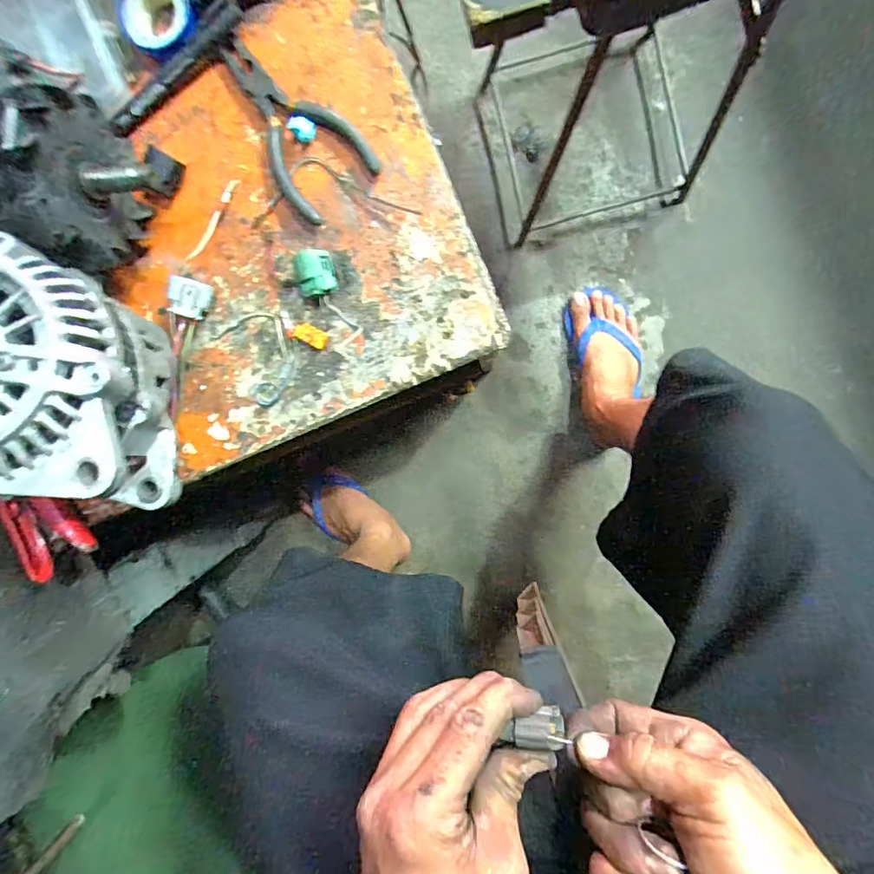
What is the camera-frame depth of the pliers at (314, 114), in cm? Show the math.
Opposite edges: (233, 36), (319, 225)
Real size across the view: about 14.5 cm
Size in pixels = sqrt((319 - 233)^2 + (225 - 36)^2) = 208 px
Focal length: about 500 px
Depth = focal length * real size / size in pixels = 500 * 14.5 / 208 = 34.9 cm
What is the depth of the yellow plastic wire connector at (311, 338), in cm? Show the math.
Opposite edges: (292, 327), (327, 344)
Real size across the view: about 2.8 cm
Size in pixels = sqrt((327 - 292)^2 + (344 - 327)^2) = 39 px
Depth = focal length * real size / size in pixels = 500 * 2.8 / 39 = 35.9 cm
